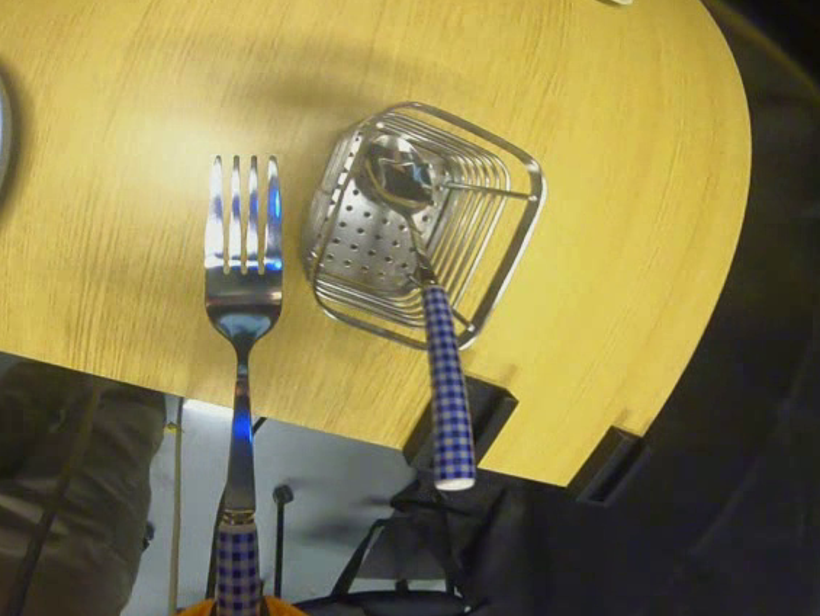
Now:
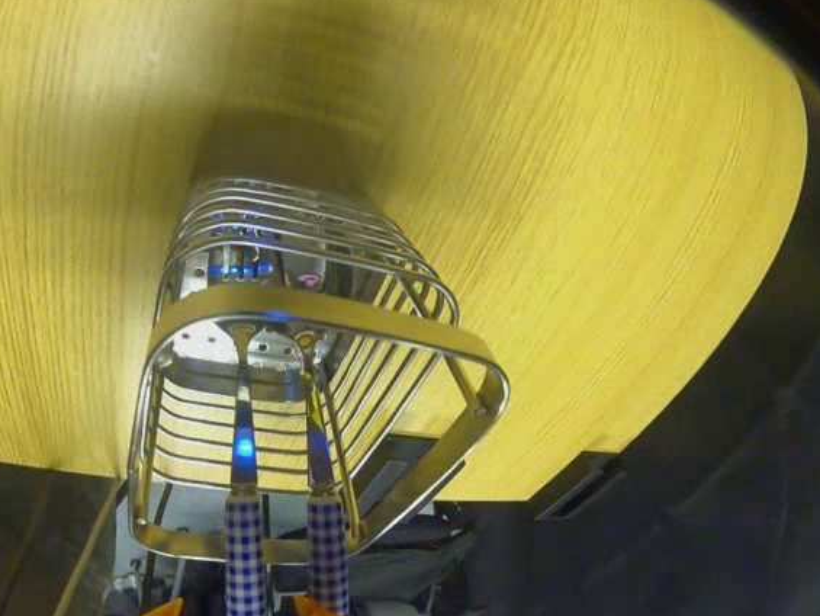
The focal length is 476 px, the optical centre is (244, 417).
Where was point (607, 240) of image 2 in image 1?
[606, 220]
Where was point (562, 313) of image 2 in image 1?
[582, 276]
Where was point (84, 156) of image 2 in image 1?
[277, 111]
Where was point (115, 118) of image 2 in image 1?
[302, 93]
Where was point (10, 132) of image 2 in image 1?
[229, 86]
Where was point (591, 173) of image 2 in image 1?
[588, 170]
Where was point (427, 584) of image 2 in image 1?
out of view
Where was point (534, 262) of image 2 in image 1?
[558, 230]
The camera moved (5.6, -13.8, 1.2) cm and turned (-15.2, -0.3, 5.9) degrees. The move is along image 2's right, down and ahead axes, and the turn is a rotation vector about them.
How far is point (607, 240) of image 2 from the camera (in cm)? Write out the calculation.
In image 1: (606, 220)
Lens distortion: too large to triangulate
Depth: about 16.6 cm
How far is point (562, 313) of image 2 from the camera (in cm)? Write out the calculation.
In image 1: (582, 276)
Lens distortion: too large to triangulate
Depth: about 20.4 cm
